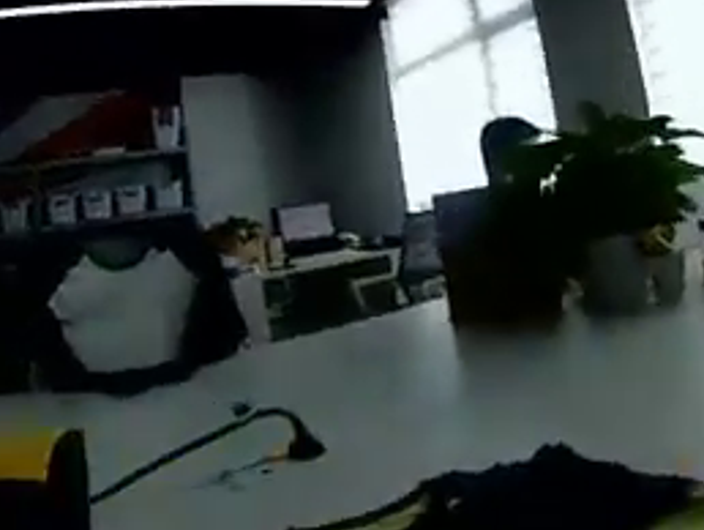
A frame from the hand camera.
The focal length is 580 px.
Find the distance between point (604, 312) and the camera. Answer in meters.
About 0.936m.
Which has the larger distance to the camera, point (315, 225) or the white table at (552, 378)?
Point (315, 225) is the more distant one.
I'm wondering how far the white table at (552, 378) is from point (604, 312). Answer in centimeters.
32.7cm or so.
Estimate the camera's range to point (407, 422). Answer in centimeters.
About 63.6cm.
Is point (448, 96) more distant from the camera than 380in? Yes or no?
No.
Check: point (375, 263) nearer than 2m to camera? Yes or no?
No.
